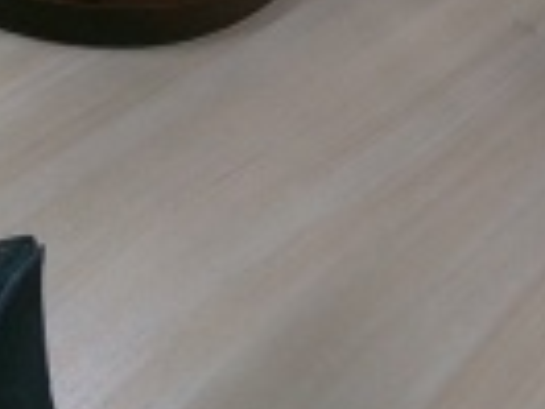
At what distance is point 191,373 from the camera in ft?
0.484

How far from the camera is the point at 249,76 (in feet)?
0.636

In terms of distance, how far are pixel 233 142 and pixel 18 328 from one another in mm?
99

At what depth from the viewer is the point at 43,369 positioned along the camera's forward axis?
98 millimetres

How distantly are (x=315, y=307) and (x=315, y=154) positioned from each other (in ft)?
0.121

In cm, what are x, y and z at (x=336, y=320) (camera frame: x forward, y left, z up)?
(16.1, -1.1, -2.1)

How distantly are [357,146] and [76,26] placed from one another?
0.063 m

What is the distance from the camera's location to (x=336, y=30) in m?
0.210

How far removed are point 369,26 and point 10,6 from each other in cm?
8.3

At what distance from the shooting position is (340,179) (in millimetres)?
182

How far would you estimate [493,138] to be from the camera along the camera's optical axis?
0.201 metres

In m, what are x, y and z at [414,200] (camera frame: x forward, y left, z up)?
(0.184, -0.029, 0.001)

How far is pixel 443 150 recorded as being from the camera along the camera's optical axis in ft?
0.639

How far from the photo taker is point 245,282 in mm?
161

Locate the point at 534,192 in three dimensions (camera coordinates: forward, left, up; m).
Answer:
(0.194, -0.056, 0.003)

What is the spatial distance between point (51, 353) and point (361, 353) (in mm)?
54

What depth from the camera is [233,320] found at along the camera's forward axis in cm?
15.6
